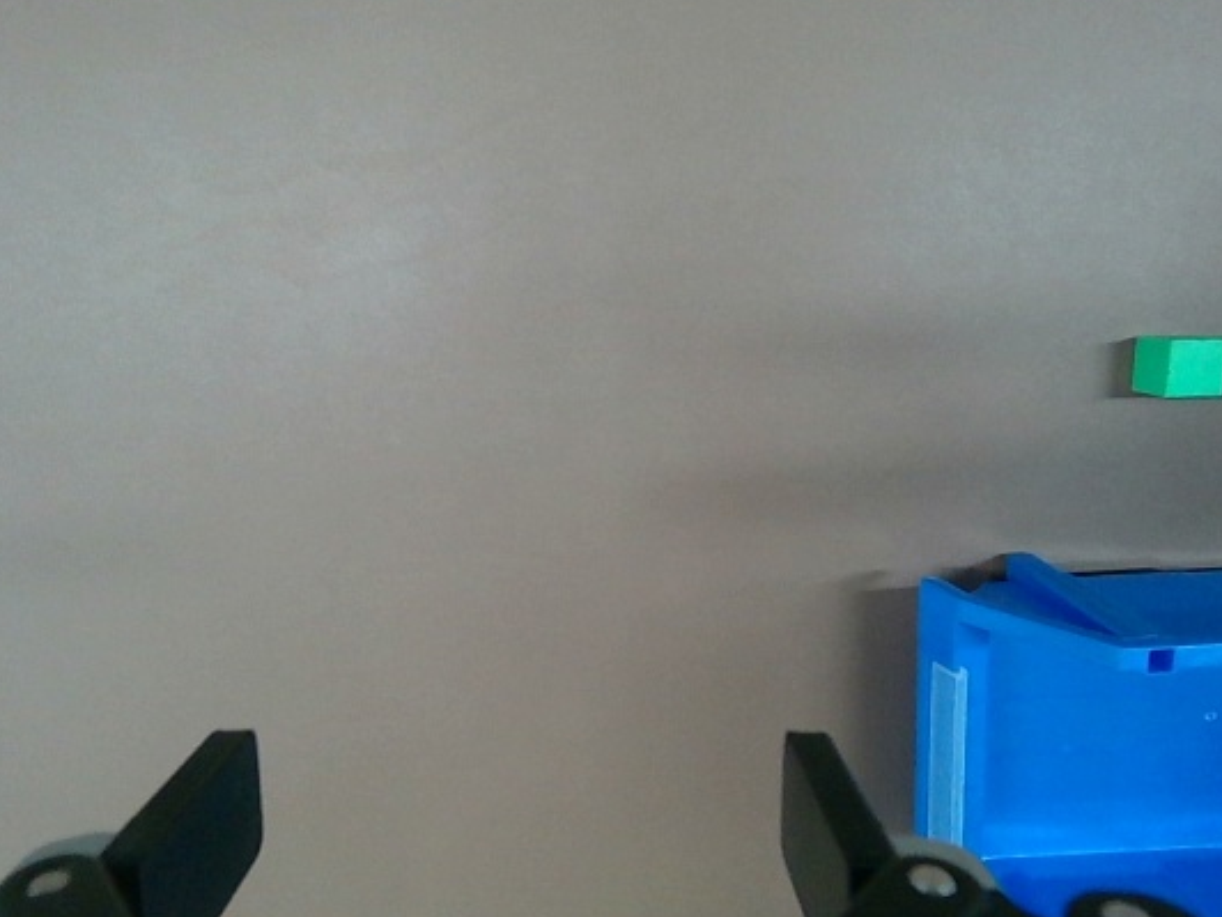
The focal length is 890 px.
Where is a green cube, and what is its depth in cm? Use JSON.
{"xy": [1172, 364], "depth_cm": 52.9}
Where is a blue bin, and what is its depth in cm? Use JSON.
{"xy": [1115, 718], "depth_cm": 59.6}
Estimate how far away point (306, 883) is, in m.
0.63
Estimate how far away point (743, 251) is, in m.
0.55
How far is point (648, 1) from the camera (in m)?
0.53
